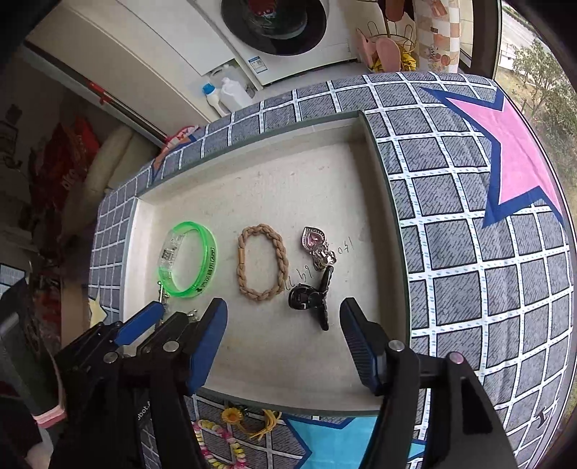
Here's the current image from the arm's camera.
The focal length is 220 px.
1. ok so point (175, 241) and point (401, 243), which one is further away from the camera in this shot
Checking point (175, 241) against point (401, 243), the farther from the camera turns out to be point (175, 241).
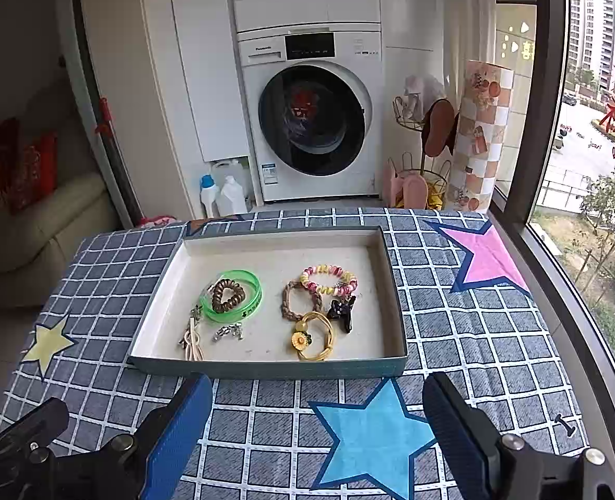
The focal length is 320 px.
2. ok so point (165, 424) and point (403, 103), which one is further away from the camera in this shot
Checking point (165, 424) against point (403, 103), the farther from the camera turns out to be point (403, 103).
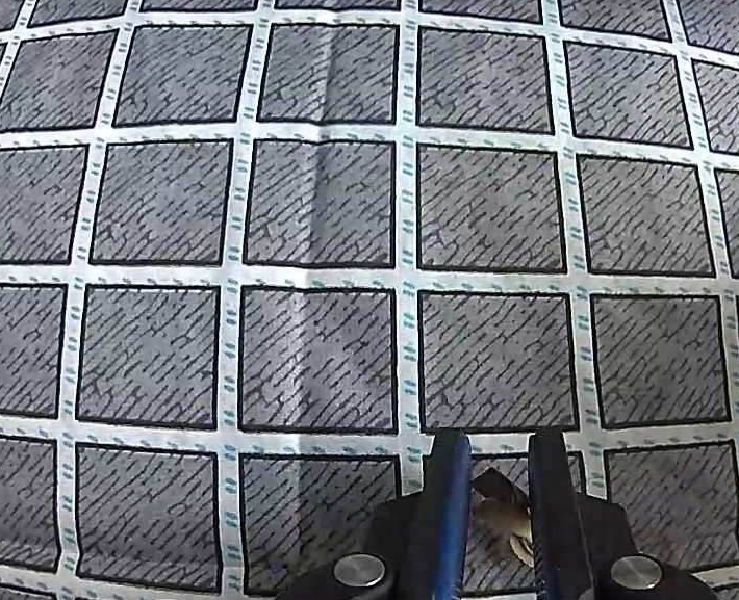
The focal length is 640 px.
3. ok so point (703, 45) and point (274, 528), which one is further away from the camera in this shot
Checking point (703, 45) against point (274, 528), the farther from the camera turns out to be point (703, 45).
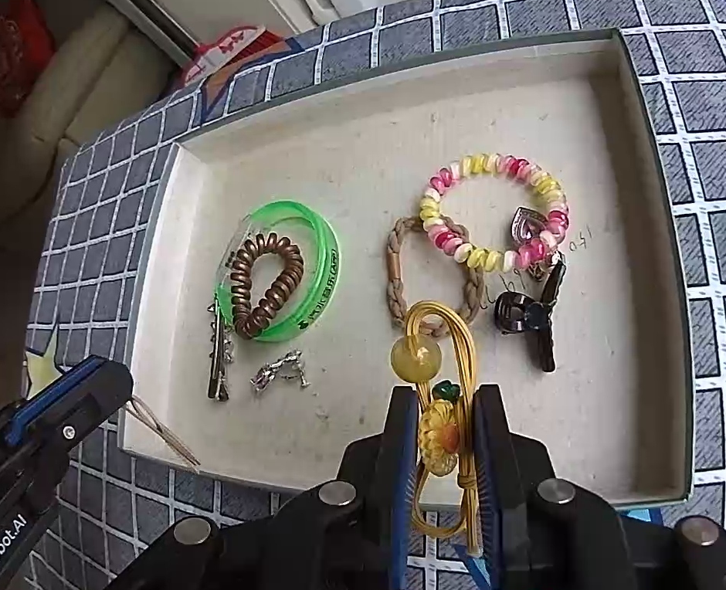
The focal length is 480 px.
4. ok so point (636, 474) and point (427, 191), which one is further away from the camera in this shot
Checking point (636, 474) against point (427, 191), the farther from the camera turns out to be point (427, 191).
